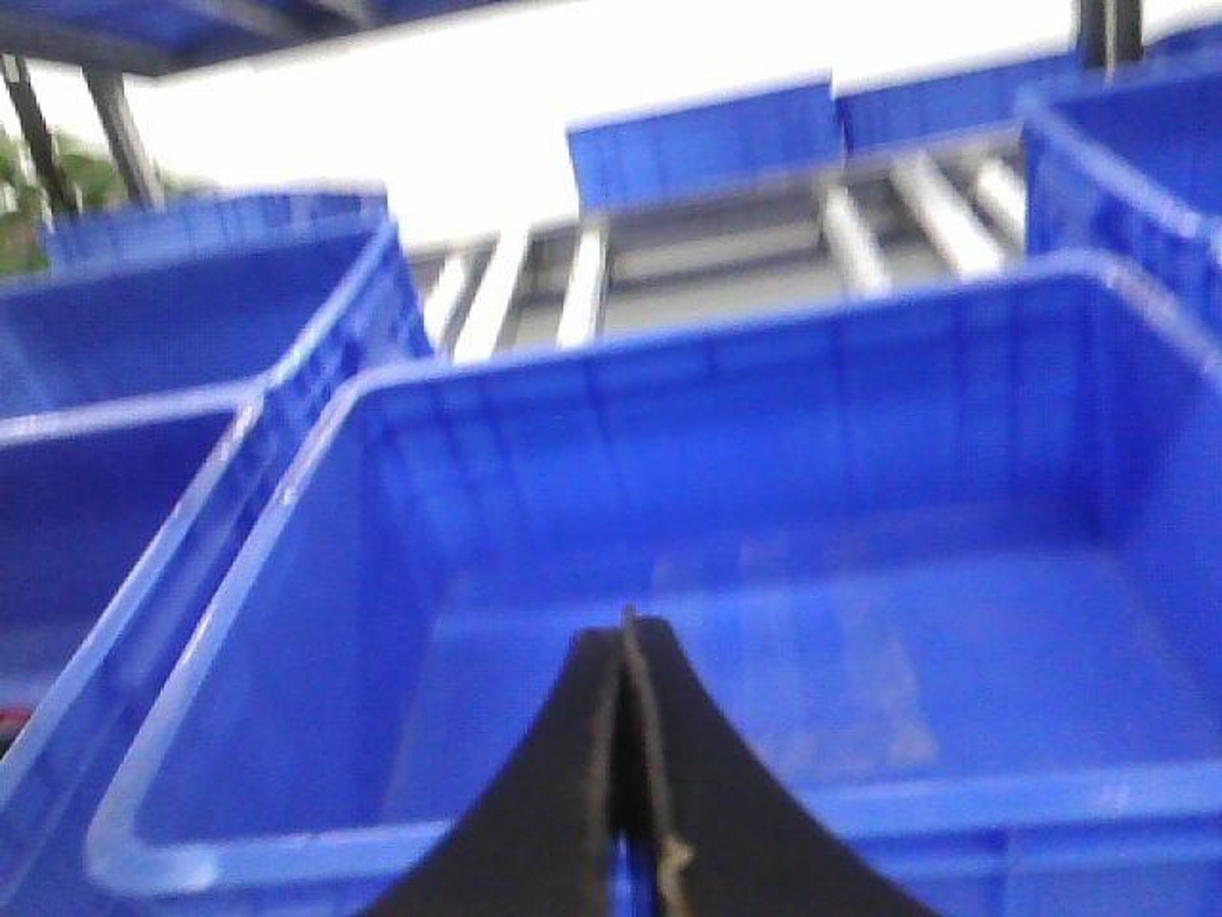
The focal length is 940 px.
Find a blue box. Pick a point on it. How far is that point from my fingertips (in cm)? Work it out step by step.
Where the fingertips would meet: at (629, 694), depth ≈ 11.7 cm
Blue box: at (694, 151), depth ≈ 152.5 cm
Forward = object depth − fingertip depth = 152.5 − 11.7 = 140.8 cm
Right of the fingertips ≈ 14.1 cm
Down from the fingertips ≈ -49.2 cm
Total distance = √(forward² + right² + down²) = √(140.8² + 14.1² + (-49.2)²) = 149.8 cm
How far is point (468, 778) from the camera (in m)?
0.50
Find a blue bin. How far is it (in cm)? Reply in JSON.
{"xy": [1127, 151], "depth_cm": 78.3}
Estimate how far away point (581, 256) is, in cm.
115.7
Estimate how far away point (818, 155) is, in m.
1.51
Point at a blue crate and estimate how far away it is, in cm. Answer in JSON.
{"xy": [919, 520], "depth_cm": 58.5}
